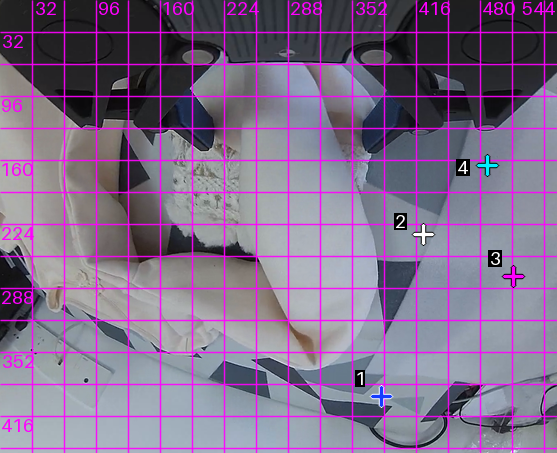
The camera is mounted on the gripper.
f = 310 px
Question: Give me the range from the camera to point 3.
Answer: around 7.1in

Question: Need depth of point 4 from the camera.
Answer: around 5.7in

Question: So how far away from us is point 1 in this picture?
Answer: around 13.8in

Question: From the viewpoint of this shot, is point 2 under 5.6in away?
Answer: no

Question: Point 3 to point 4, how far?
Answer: around 4.0in

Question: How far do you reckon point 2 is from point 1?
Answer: around 11.1in

